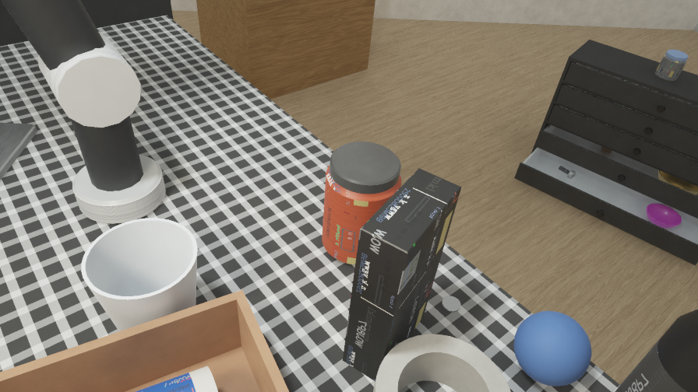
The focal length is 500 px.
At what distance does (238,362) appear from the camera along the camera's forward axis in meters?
0.464

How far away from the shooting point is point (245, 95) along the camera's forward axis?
2.712 feet

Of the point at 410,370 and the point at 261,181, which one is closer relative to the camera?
the point at 410,370

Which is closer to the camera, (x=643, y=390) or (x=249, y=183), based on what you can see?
(x=643, y=390)

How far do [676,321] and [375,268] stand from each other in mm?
221

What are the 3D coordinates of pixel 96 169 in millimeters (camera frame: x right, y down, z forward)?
(-279, -29, 557)

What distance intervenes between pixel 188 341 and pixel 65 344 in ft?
0.424

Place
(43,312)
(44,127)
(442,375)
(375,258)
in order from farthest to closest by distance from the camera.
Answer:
(44,127), (43,312), (442,375), (375,258)

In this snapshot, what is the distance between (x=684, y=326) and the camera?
0.355 m

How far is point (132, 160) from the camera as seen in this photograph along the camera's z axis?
1.873ft

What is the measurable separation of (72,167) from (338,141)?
66.79 inches

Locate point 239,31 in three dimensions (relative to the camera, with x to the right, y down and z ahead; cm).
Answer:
(-49.8, -75.0, 229.5)

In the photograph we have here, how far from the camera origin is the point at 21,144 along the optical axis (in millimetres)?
667

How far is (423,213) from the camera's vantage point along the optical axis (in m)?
0.378

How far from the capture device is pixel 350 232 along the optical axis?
0.529 meters

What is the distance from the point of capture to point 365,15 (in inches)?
103.41

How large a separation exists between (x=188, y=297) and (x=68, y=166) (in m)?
0.341
